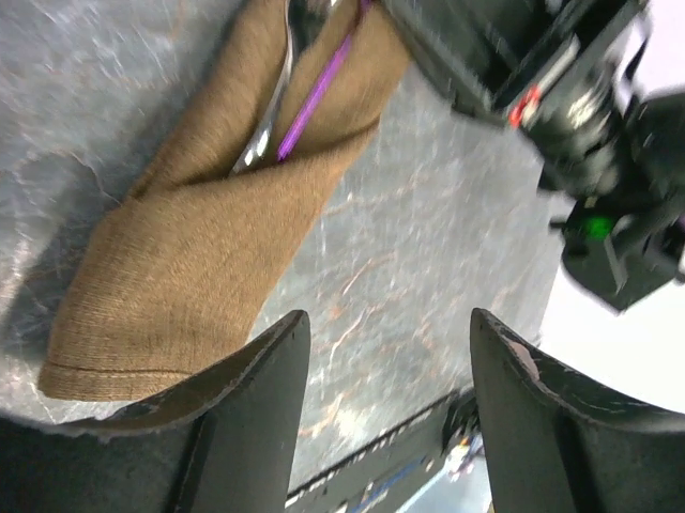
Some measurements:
How deep is the cloth near column 192, row 248 relative to the fingertips, in the gripper's pointing direction? Measure in m. Answer in JSON. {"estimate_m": 0.036}
Whether the cloth near column 192, row 248 is to the gripper's right. Answer in JSON. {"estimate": false}
